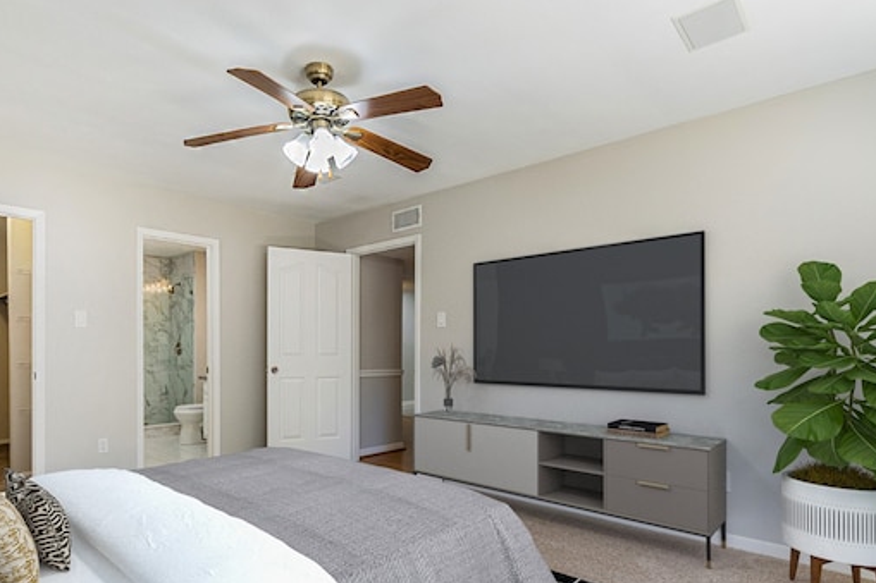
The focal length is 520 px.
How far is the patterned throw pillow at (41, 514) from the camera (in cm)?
144.1
